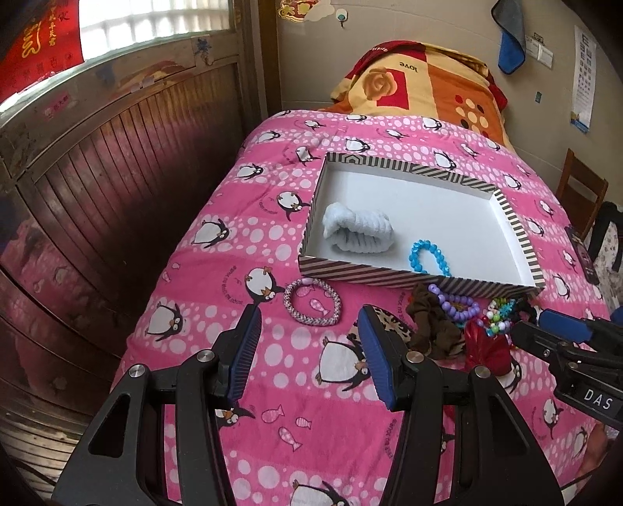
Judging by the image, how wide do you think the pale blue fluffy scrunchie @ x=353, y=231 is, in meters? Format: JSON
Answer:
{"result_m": 0.048}
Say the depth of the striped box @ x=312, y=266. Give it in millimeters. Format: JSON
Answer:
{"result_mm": 241}
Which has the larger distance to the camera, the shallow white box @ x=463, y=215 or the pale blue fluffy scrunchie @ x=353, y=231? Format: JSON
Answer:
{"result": "shallow white box"}
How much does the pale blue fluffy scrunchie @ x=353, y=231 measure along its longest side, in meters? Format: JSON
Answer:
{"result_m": 0.081}
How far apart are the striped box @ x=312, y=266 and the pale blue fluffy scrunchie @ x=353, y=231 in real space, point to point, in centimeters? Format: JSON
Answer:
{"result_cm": 5.9}
